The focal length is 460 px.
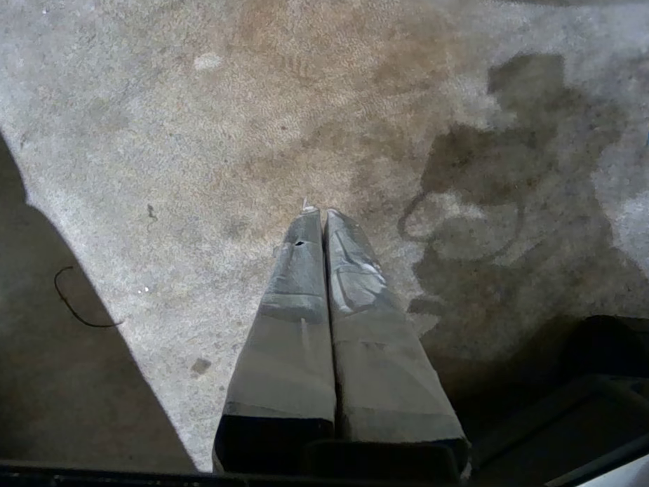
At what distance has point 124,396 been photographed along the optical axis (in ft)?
1.747

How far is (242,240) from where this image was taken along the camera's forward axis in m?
0.500

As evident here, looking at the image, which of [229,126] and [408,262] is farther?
[408,262]

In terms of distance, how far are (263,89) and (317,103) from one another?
0.192ft

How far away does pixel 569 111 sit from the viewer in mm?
491

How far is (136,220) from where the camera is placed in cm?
48.8

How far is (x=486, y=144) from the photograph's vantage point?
1.632 feet

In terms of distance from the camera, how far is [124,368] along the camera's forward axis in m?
0.524

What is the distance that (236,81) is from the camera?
1.526 ft

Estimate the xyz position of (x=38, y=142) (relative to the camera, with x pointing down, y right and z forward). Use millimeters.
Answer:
(-110, -313, 465)

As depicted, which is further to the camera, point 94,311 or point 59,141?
point 94,311

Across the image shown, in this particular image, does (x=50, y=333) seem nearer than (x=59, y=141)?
No

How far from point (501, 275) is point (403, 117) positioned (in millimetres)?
207

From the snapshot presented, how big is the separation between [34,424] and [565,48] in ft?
2.437

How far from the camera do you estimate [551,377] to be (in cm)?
55.6

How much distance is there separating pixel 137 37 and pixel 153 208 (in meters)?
0.177

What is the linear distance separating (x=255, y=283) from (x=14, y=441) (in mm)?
383

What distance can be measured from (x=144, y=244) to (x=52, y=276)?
11.8 cm

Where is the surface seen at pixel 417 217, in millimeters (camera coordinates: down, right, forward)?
(-29, 101, 512)

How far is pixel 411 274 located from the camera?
0.525m

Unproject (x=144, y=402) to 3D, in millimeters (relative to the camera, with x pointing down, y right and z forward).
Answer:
(196, -223, 535)
